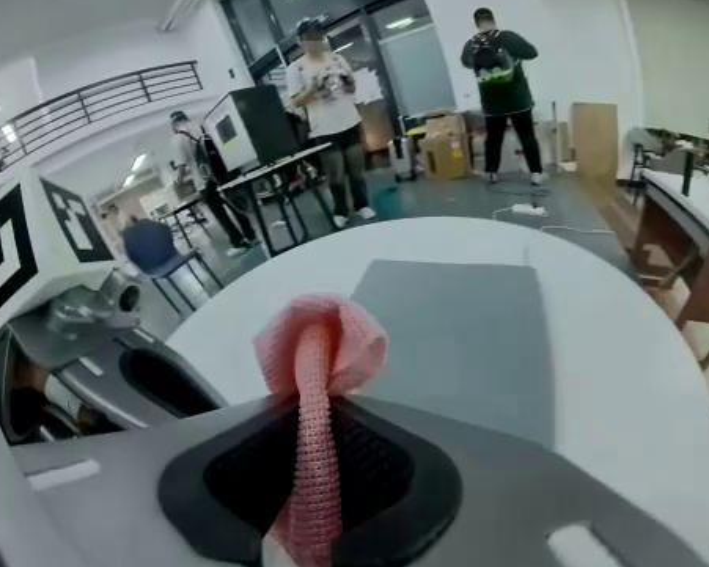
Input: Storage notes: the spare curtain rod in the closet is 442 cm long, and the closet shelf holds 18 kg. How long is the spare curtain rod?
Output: 442 cm
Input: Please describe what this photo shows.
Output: A gripper holds a piece of textured fabric above a round table with a flat rectangular sheet on it. Behind it is a large indoor room where several people are standing near desks, boxes and a chair. A railing runs along an upper level on the left.
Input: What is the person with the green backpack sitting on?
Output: Nothing; that person is standing.
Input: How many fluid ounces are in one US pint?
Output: There are 16 US fluid ounces in one US pint.
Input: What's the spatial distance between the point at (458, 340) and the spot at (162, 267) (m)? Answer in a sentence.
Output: Taking depth into account, the point at (458, 340) and the spot at (162, 267) are 2.05 m apart.
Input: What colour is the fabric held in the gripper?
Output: The fabric is pink.
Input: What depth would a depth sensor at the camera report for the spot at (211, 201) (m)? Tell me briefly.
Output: The depth of the spot at (211, 201) is 2.05 m.
